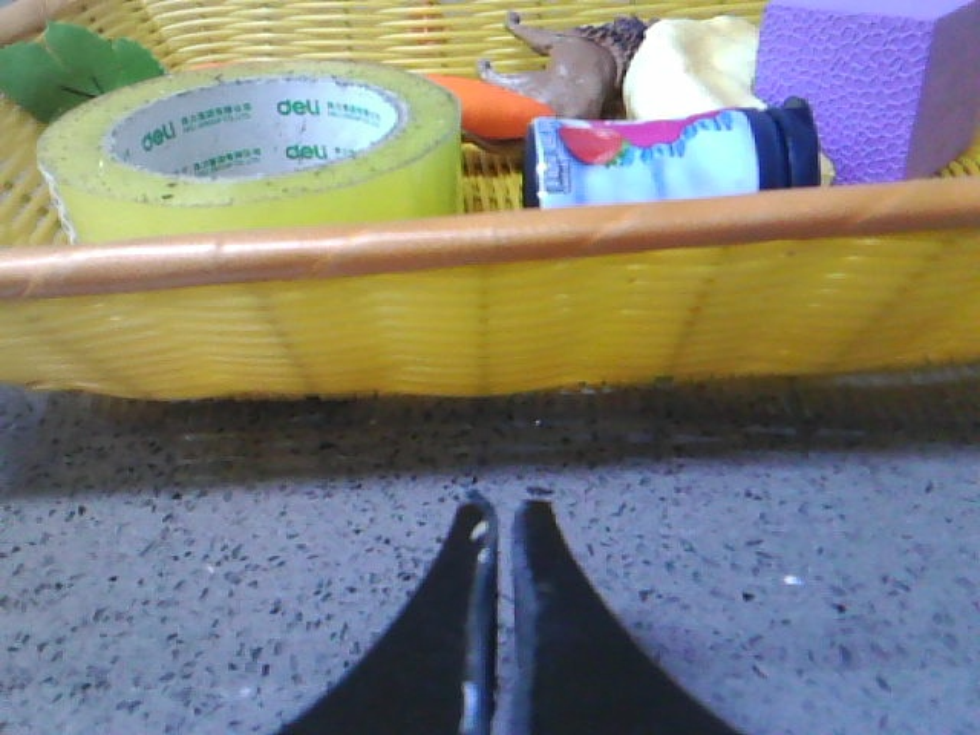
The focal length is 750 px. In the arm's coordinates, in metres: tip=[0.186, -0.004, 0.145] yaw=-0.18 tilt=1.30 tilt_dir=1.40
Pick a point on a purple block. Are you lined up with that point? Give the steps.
Purple block: at (865, 78)
Spot straight below the gripper: (511, 686)
Gap right in the picture ≈ 0.127 m
Gap up in the picture ≈ 0.176 m
Picture right, in the arm's axes = (cos(yaw), sin(yaw)) = (cos(-0.18), sin(-0.18)) = (0.984, -0.179)
Picture up, in the arm's axes = (-sin(yaw), cos(yaw)) = (0.179, 0.984)
Move = gap right × picture right + gap up × picture up = 0.127 × (0.984, -0.179) + 0.176 × (0.179, 0.984) = (0.156, 0.150) m
Goal = tip + move = (0.186, -0.004) + (0.156, 0.150) = (0.342, 0.146) m
Distance to move = √(0.156² + 0.150²) = 0.216 m
Lined up (within 0.02 m)? 0.216 ≥ 0.02, so no
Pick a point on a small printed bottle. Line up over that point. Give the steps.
Small printed bottle: at (665, 155)
Spot straight below the gripper: (511, 686)
Gap right in the picture ≈ 0.050 m
Gap up in the picture ≈ 0.121 m
Picture right, in the arm's axes = (cos(yaw), sin(yaw)) = (cos(-0.18), sin(-0.18)) = (0.984, -0.179)
Picture up, in the arm's axes = (-sin(yaw), cos(yaw)) = (0.179, 0.984)
Move = gap right × picture right + gap up × picture up = 0.050 × (0.984, -0.179) + 0.121 × (0.179, 0.984) = (0.071, 0.110) m
Goal = tip + move = (0.186, -0.004) + (0.071, 0.110) = (0.257, 0.106) m
Distance to move = √(0.071² + 0.110²) = 0.131 m
Lined up already (within 0.02 m)? 0.131 ≥ 0.02, so no
